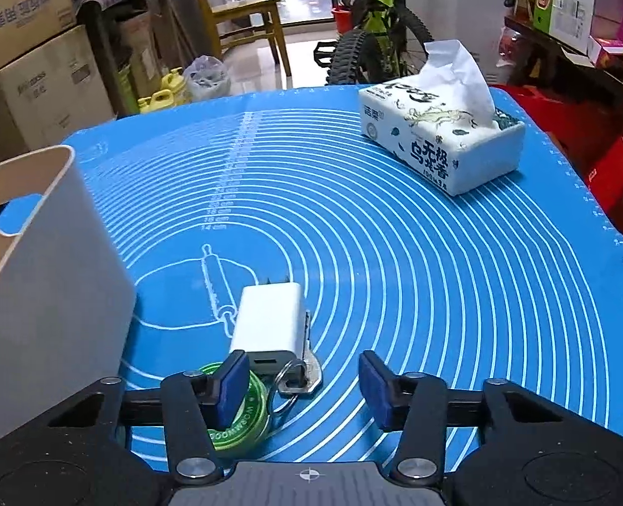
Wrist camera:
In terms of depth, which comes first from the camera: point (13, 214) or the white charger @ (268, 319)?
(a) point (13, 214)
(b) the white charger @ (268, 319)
(b)
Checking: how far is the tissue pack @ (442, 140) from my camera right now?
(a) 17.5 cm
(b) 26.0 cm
(b)
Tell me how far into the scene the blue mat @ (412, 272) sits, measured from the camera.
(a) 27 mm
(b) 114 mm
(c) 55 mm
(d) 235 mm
(d)
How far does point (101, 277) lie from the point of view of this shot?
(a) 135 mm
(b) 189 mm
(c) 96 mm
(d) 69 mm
(b)
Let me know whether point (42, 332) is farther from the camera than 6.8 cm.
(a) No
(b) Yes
(b)
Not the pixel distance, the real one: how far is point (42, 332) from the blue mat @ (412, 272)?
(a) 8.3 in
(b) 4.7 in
(a)
